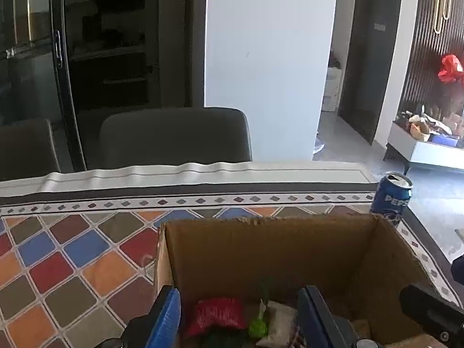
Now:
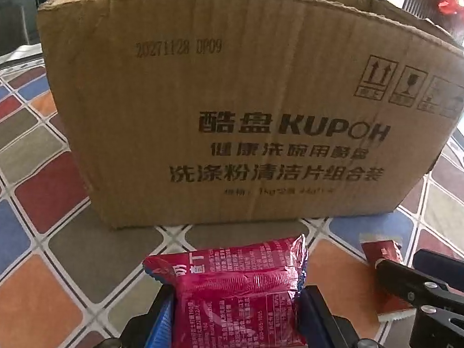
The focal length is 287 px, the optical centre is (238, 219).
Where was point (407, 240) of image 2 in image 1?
out of view
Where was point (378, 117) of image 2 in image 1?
out of view
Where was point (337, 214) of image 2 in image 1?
out of view
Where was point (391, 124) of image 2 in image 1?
out of view
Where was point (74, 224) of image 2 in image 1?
out of view
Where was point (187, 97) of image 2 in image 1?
out of view
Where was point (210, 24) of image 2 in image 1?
out of view
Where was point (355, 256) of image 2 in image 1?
out of view
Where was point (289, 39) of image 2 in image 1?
out of view
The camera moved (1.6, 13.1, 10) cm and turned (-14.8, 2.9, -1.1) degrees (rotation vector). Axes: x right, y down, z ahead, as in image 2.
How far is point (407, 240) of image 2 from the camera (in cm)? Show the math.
Same point in image 1: out of view, so can't triangulate
Depth by eye ≈ 21.1 cm
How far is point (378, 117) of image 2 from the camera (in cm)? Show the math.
Same point in image 1: out of view, so can't triangulate
Depth by eye ≈ 13.1 cm
